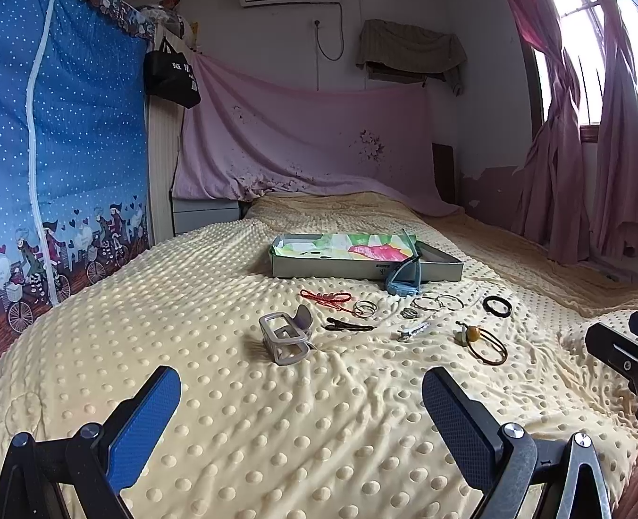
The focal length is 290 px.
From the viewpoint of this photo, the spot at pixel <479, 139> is 1620 mm away.
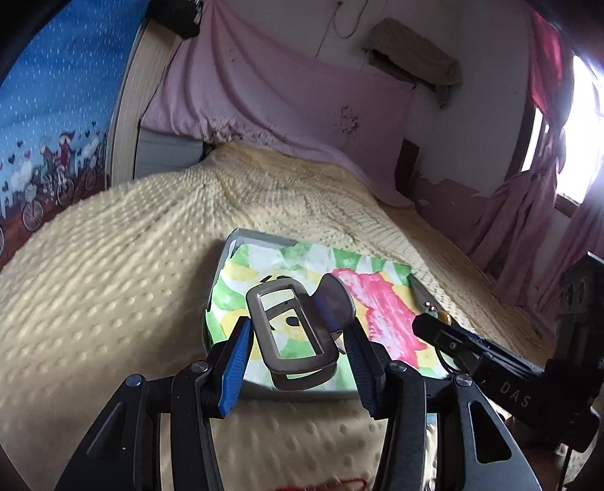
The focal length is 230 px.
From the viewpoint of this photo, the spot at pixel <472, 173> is 1060 mm away.
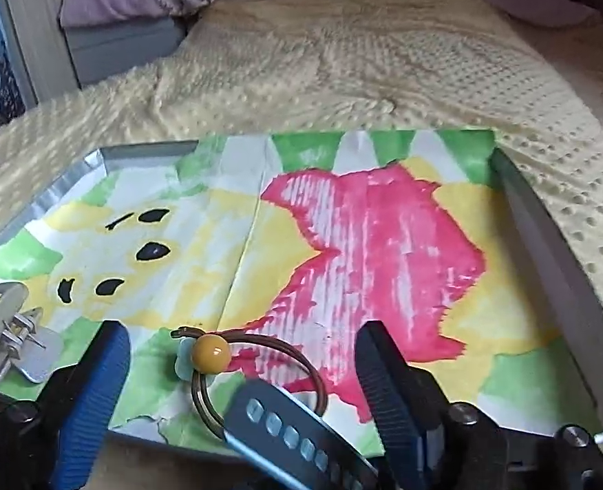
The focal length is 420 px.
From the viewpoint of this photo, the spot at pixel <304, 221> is 291 mm away.
